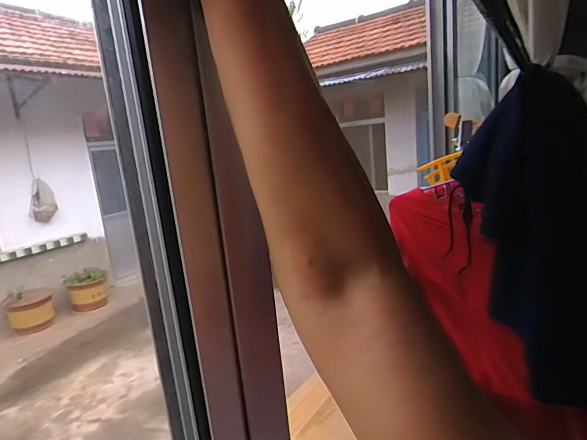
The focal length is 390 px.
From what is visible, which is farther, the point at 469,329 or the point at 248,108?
the point at 469,329

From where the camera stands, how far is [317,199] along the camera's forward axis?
23.4 cm

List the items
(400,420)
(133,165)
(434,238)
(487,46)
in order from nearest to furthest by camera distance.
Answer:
(400,420) < (133,165) < (434,238) < (487,46)

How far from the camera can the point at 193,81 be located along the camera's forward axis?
0.277 m

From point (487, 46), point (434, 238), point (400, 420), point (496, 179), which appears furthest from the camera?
point (487, 46)

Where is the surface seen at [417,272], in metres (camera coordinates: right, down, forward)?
(0.189, 0.080, 0.586)

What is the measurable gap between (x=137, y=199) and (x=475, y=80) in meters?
1.703

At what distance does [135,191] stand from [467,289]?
0.460 metres

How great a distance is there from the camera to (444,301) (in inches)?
22.82

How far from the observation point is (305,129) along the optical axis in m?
0.227

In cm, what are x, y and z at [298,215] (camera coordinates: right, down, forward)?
(0.3, -0.3, 23.8)

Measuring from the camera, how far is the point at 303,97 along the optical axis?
22.3 centimetres

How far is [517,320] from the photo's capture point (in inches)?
17.97

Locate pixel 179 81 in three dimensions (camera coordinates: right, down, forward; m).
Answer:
(-0.080, -0.098, 0.276)

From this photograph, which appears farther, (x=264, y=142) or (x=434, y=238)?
(x=434, y=238)

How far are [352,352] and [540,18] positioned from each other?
158.5 cm

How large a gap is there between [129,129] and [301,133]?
0.424ft

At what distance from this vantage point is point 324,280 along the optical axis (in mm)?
239

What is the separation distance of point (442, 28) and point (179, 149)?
871mm

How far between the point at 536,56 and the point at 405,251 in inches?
50.97

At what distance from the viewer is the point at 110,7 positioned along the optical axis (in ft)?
0.841

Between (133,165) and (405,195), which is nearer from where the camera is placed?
(133,165)

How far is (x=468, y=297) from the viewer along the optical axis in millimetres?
551
